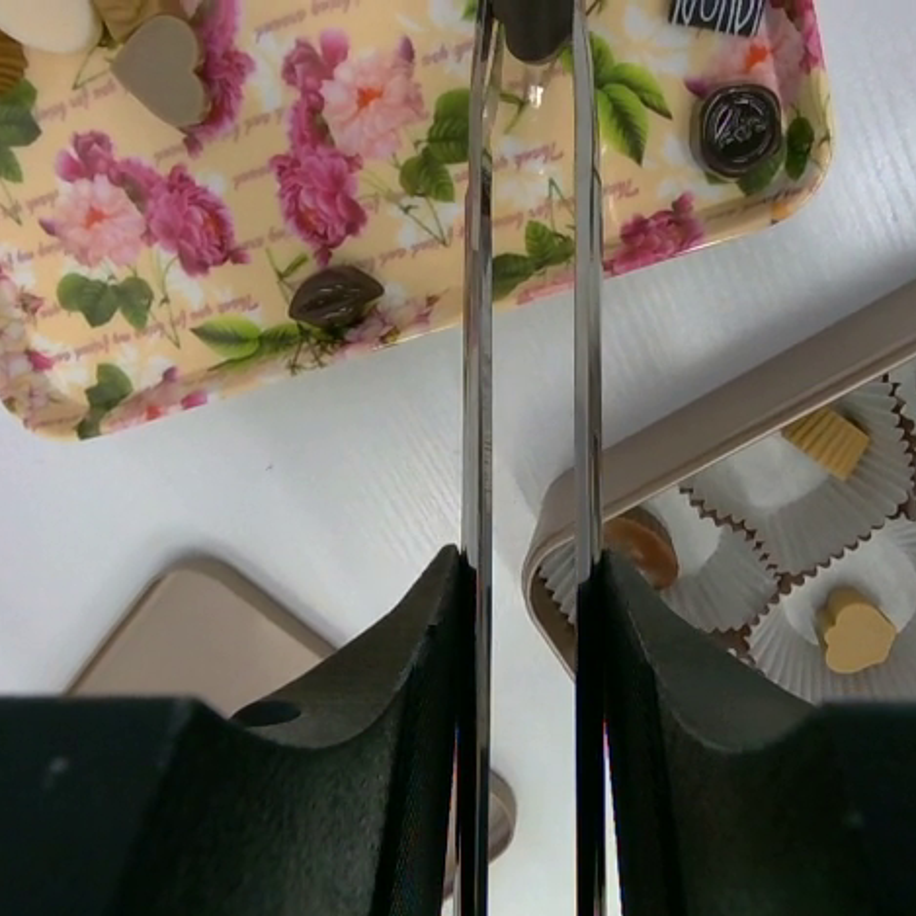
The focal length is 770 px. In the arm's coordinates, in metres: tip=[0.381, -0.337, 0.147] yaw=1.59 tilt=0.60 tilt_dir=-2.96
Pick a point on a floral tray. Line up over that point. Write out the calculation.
Floral tray: at (38, 372)
Where the gripper would land: (575, 422)
Error right in the picture ≈ -0.200 m
Error up in the picture ≈ 0.015 m
Picture right, in the arm's axes = (cos(yaw), sin(yaw)) = (cos(1.59), sin(1.59)) = (-0.019, 1.000)
Picture up, in the arm's axes = (-sin(yaw), cos(yaw)) = (-1.000, -0.019)
Move = error right × picture right + error up × picture up = -0.200 × (-0.019, 1.000) + 0.015 × (-1.000, -0.019) = (-0.011, -0.200) m
Target = tip + move = (0.381, -0.337) + (-0.011, -0.200) = (0.370, -0.537) m
Distance to move = √((-0.011)² + (-0.200)²) = 0.200 m
Lined up to begin with (within 0.02 m)? 0.200 ≥ 0.02, so no
